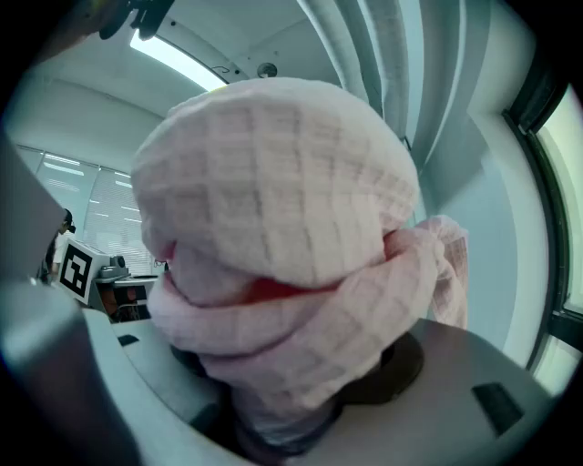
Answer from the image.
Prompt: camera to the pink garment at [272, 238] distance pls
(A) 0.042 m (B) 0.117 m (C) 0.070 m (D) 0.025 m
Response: (C)

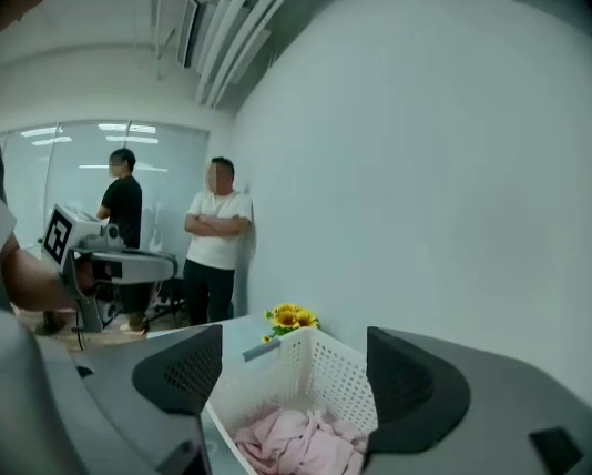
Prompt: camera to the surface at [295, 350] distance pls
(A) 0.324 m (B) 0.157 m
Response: (A)

